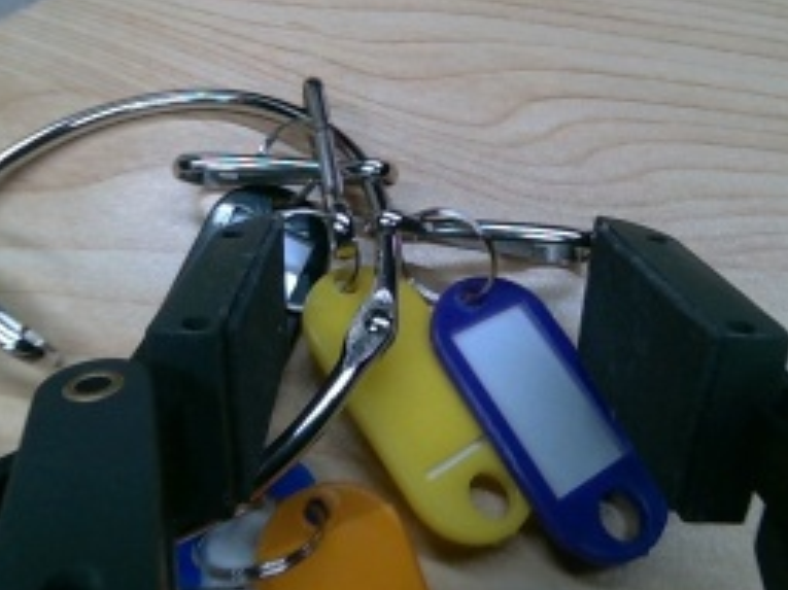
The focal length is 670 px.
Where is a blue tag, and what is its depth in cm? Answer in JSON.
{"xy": [505, 347], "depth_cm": 10.7}
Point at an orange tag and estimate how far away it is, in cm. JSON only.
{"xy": [356, 579], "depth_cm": 9.0}
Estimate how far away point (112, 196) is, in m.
0.126
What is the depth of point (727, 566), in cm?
9.7
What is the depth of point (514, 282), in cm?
11.3
